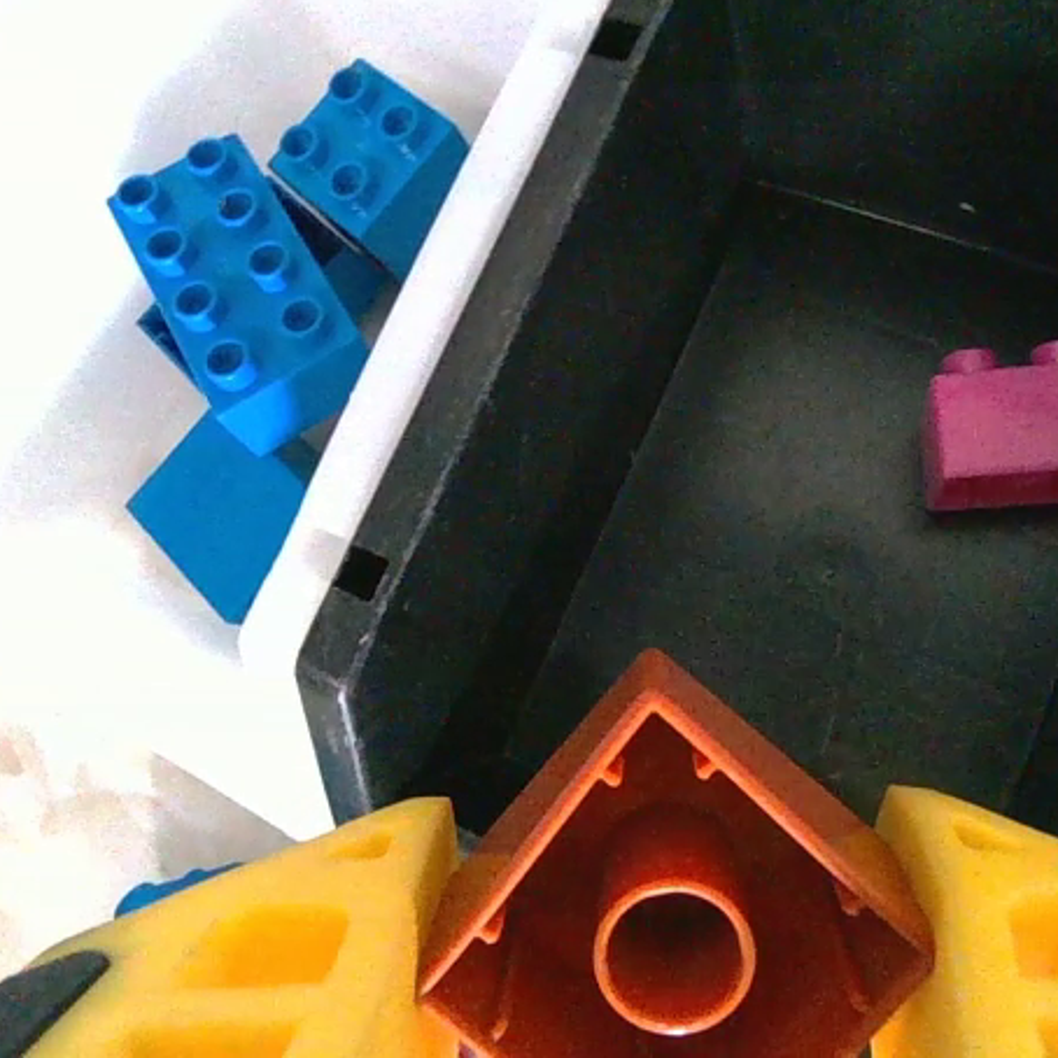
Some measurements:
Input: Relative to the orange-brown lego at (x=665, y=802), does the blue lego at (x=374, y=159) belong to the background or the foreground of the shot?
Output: The background.
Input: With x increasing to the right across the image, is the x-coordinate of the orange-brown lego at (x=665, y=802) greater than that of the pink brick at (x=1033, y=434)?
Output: No.
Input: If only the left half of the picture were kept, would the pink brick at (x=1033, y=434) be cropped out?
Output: Yes.
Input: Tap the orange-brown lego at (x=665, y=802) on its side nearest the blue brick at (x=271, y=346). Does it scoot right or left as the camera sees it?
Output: Right.
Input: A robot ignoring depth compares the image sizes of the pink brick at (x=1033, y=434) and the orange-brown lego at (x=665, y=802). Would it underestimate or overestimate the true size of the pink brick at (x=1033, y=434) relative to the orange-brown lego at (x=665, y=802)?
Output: Underestimate.
